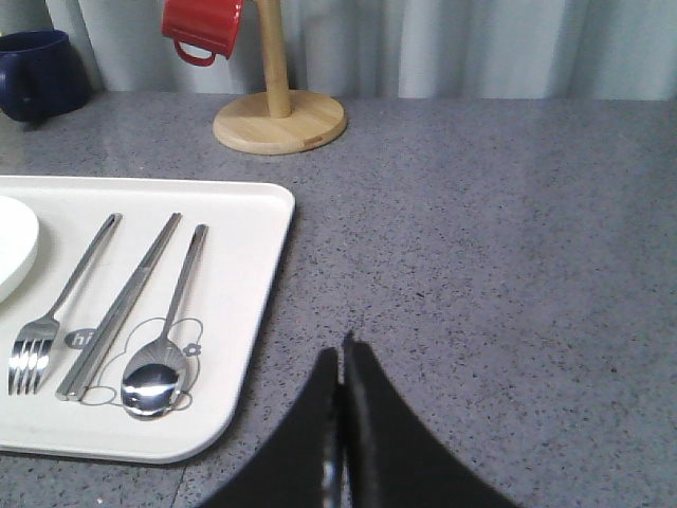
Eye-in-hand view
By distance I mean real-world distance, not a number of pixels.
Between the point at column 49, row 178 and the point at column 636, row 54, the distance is 0.633 m.
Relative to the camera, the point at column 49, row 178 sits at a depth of 0.484 m.
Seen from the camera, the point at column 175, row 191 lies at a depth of 0.476 m.
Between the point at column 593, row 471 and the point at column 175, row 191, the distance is 0.383 m.
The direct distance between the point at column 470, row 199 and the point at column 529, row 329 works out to 0.155 m.
